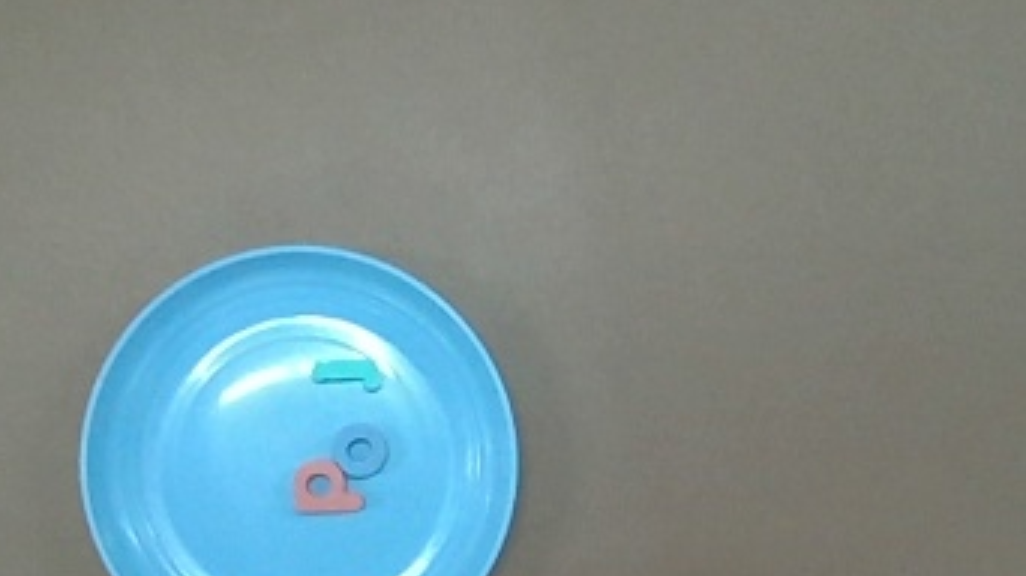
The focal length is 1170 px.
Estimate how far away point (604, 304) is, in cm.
55.0
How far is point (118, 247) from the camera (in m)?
0.545
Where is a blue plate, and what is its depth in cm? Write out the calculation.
Pixel: (301, 430)
Opposite edges: (82, 463), (517, 463)
Apparent span = 517 - 82 = 435 px
True span ≈ 19.7 cm
Distance = focal length * true span / apparent span = 1170 * 19.7 / 435 = 53.0 cm
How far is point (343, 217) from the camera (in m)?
0.547
